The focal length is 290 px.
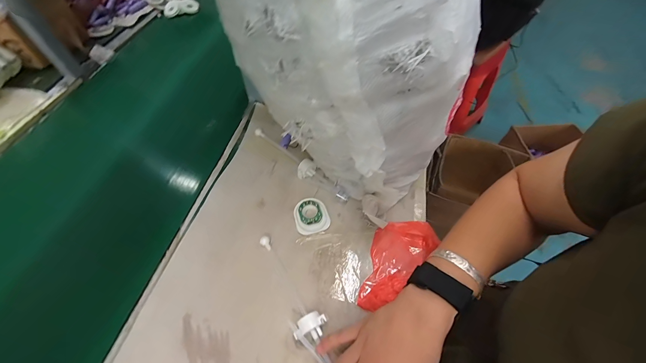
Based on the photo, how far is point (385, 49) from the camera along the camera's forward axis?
25.5 cm

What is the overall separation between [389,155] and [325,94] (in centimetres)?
11.8

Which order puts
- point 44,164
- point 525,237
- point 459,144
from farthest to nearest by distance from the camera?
point 459,144
point 44,164
point 525,237

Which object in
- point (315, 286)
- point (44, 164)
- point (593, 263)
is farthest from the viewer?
point (44, 164)

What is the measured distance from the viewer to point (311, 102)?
1.019ft

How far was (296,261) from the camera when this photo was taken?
0.382m

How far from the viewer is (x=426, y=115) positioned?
320 millimetres

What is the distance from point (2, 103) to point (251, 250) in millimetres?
636

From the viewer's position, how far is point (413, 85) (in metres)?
0.282

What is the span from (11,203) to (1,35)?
1.119 feet

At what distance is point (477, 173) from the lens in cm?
112.6

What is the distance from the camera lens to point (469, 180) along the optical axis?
3.781 feet

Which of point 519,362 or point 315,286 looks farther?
point 315,286

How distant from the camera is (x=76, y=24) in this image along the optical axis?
689mm

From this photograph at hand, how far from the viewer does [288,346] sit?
0.328 metres

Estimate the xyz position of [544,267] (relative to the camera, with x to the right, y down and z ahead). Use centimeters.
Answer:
(19.6, 7.6, 25.3)

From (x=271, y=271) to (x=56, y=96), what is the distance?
617 millimetres

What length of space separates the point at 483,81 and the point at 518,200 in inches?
52.96

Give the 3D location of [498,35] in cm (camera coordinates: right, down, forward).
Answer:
(69.7, -58.2, 113.5)

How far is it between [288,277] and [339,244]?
82mm

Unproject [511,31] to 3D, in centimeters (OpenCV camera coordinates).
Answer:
(75.8, -60.4, 114.8)

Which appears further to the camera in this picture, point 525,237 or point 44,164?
point 44,164

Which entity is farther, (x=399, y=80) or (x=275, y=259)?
(x=275, y=259)
